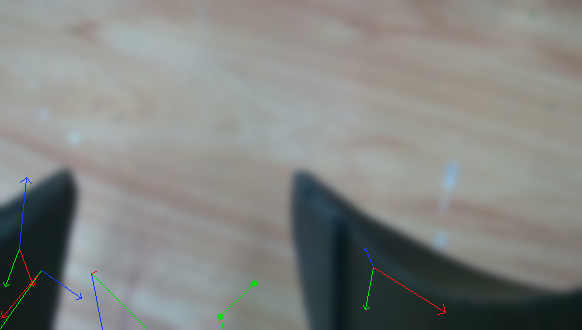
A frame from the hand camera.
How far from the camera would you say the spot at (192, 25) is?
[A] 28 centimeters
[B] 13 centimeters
[A] 28 centimeters
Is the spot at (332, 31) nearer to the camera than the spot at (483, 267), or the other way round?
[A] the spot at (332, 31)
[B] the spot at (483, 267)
[B] the spot at (483, 267)
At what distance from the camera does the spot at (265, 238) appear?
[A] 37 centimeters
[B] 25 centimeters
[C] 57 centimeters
[B] 25 centimeters
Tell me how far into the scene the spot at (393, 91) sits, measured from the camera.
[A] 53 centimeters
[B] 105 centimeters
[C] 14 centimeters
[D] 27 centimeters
[D] 27 centimeters
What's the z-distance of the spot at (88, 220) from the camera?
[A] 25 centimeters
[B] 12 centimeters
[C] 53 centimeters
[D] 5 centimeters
[A] 25 centimeters
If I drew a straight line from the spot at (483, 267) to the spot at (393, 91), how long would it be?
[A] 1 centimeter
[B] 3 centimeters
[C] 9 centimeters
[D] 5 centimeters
[C] 9 centimeters
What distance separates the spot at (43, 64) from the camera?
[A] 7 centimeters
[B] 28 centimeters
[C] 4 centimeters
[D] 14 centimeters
[B] 28 centimeters
